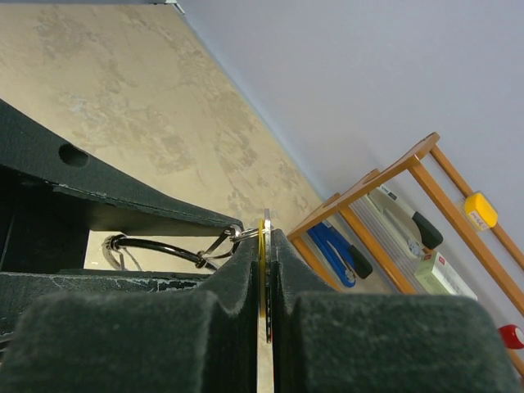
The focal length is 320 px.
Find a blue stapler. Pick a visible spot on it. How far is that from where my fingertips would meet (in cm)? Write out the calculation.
Where the fingertips would meet: at (264, 234), depth ≈ 15.0 cm
Blue stapler: at (328, 239), depth ≈ 64.7 cm
Ahead = object depth − fingertip depth = 64.7 − 15.0 = 49.7 cm
Right of the fingertips ≈ 12.4 cm
Down from the fingertips ≈ 6.2 cm
Straight-line distance = √(ahead² + right² + down²) = √(49.7² + 12.4² + 6.2²) = 51.6 cm
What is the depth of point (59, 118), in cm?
49.9
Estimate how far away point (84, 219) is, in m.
0.132
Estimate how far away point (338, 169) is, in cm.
72.4
